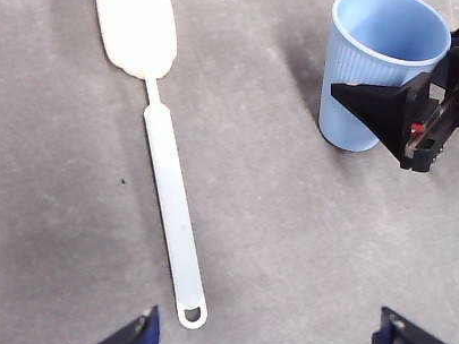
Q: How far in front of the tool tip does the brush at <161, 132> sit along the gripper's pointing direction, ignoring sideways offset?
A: 266 mm
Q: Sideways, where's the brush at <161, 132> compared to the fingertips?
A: 80 mm to the left
